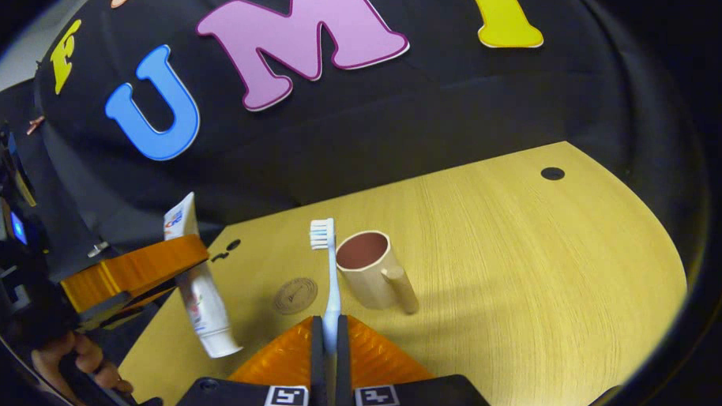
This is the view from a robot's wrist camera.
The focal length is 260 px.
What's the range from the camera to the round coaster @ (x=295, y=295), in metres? 0.424 metres
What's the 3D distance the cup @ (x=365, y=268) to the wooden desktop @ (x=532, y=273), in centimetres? 24.5 centimetres
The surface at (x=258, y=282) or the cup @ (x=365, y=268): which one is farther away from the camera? the surface at (x=258, y=282)
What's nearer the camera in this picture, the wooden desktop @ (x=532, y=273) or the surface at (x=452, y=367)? the surface at (x=452, y=367)
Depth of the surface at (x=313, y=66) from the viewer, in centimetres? 41.2 centimetres
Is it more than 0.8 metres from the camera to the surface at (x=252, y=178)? no
